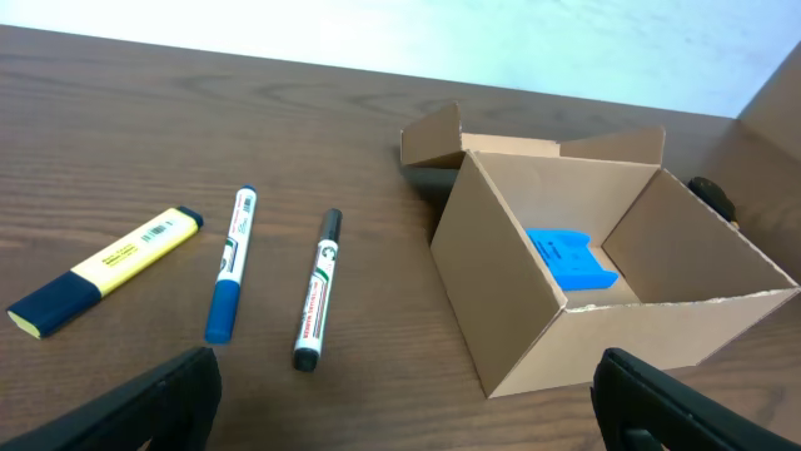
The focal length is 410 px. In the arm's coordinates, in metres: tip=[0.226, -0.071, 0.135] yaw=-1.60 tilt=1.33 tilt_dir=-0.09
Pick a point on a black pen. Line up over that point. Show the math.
Black pen: at (317, 291)
Spot straight below the gripper: below the picture
Gap right in the picture ≈ -0.026 m
Gap up in the picture ≈ 0.127 m
Picture right, in the arm's axes = (cos(yaw), sin(yaw)) = (cos(-1.60), sin(-1.60)) = (-0.029, -1.000)
Picture up, in the arm's axes = (-sin(yaw), cos(yaw)) = (1.000, -0.029)
Move = gap right × picture right + gap up × picture up = -0.026 × (-0.029, -1.000) + 0.127 × (1.000, -0.029) = (0.128, 0.022) m
Target = tip + move = (0.226, -0.071) + (0.128, 0.022) = (0.354, -0.049) m
Length of the move = √(0.128² + 0.022²) = 0.130 m
Lined up already (within 0.02 m)? 0.130 ≥ 0.02, so no
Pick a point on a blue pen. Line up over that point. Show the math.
Blue pen: at (232, 282)
Spot straight below the gripper: below the picture
Gap right in the picture ≈ -0.080 m
Gap up in the picture ≈ 0.125 m
Picture right, in the arm's axes = (cos(yaw), sin(yaw)) = (cos(-1.60), sin(-1.60)) = (-0.029, -1.000)
Picture up, in the arm's axes = (-sin(yaw), cos(yaw)) = (1.000, -0.029)
Move = gap right × picture right + gap up × picture up = -0.080 × (-0.029, -1.000) + 0.125 × (1.000, -0.029) = (0.127, 0.076) m
Target = tip + move = (0.226, -0.071) + (0.127, 0.076) = (0.353, 0.005) m
Length of the move = √(0.127² + 0.076²) = 0.148 m
Lined up already (within 0.02 m)? 0.148 ≥ 0.02, so no
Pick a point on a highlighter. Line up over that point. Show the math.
Highlighter: at (107, 271)
Spot straight below the gripper: below the picture
Gap right in the picture ≈ -0.151 m
Gap up in the picture ≈ 0.118 m
Picture right, in the arm's axes = (cos(yaw), sin(yaw)) = (cos(-1.60), sin(-1.60)) = (-0.029, -1.000)
Picture up, in the arm's axes = (-sin(yaw), cos(yaw)) = (1.000, -0.029)
Move = gap right × picture right + gap up × picture up = -0.151 × (-0.029, -1.000) + 0.118 × (1.000, -0.029) = (0.122, 0.148) m
Target = tip + move = (0.226, -0.071) + (0.122, 0.148) = (0.348, 0.077) m
Length of the move = √(0.122² + 0.148²) = 0.192 m
Lined up already (within 0.02 m)? 0.192 ≥ 0.02, so no
